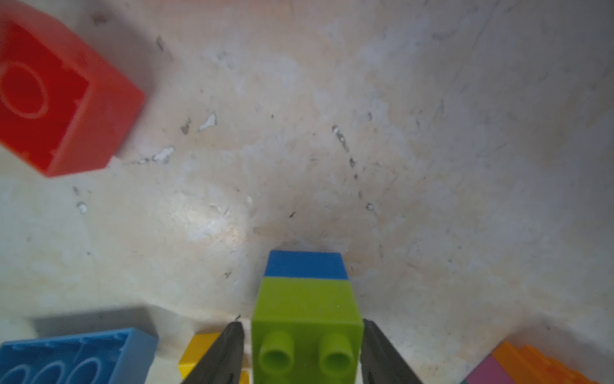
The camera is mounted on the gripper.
Query: What distance is the blue brick near column 288, row 264 from the robot's fingertips?
Result: 30 millimetres
